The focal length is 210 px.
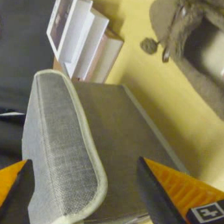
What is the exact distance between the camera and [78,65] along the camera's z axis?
486 millimetres

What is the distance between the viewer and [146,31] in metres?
0.384

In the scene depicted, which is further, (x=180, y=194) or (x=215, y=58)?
(x=215, y=58)

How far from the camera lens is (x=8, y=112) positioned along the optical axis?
1085 millimetres

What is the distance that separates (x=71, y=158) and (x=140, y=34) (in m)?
0.321

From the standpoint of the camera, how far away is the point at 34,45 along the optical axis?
91.0 centimetres

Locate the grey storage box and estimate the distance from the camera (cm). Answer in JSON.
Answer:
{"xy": [81, 149], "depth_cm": 20.7}

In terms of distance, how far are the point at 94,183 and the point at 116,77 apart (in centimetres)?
33.1

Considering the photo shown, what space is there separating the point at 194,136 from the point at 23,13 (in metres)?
0.882

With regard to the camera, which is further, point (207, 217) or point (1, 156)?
point (1, 156)

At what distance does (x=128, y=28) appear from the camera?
0.435 m

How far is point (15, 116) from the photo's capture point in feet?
3.586

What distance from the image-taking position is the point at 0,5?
2.343 feet

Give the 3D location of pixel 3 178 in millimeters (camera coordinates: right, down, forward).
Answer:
(-66, 51, 117)

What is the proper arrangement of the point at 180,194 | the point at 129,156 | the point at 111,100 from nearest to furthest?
the point at 180,194 < the point at 129,156 < the point at 111,100

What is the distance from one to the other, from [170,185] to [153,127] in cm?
21.0

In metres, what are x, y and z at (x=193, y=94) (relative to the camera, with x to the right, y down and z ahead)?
(0.115, -0.024, 0.282)

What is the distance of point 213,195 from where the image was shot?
0.323 feet
